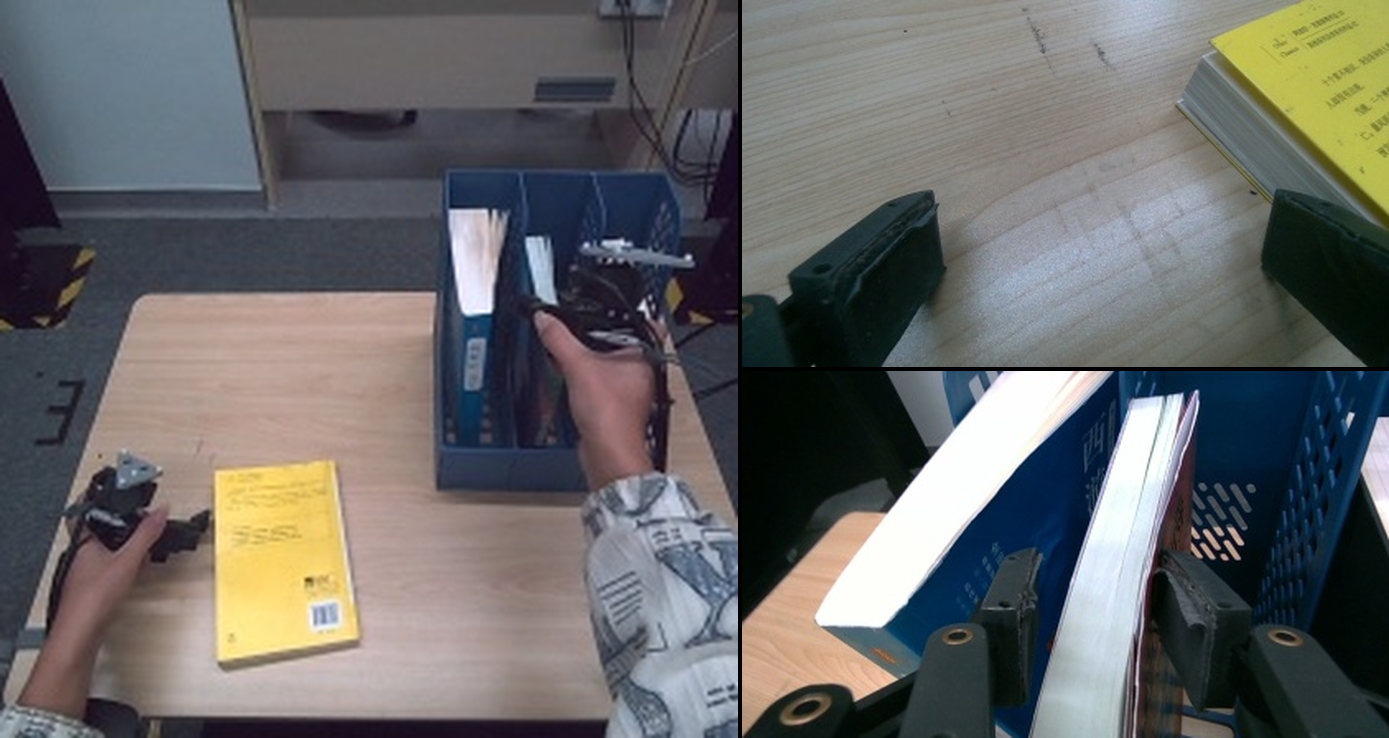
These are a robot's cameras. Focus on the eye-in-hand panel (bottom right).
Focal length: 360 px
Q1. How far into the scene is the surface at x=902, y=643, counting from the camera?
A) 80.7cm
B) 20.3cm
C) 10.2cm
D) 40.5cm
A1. C)

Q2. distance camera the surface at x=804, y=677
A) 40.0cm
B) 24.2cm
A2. A)

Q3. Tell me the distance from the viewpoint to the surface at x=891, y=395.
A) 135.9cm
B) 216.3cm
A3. A)

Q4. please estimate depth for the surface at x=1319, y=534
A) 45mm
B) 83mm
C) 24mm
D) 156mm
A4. D)

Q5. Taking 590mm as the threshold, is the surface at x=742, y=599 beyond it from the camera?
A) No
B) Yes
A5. B)

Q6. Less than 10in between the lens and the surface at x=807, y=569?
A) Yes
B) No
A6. B)

